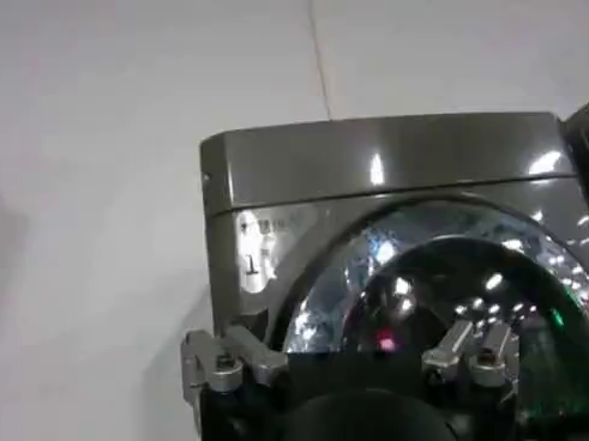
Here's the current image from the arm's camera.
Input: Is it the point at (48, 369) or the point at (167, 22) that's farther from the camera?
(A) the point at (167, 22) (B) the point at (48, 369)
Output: A
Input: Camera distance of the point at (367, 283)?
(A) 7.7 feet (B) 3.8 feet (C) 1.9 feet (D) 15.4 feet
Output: C
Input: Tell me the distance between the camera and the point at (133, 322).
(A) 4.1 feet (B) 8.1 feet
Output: A
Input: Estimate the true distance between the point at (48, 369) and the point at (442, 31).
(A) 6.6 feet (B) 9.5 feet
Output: A
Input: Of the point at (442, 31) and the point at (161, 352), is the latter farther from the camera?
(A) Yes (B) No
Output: B
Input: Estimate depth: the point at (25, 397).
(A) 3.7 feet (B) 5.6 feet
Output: A
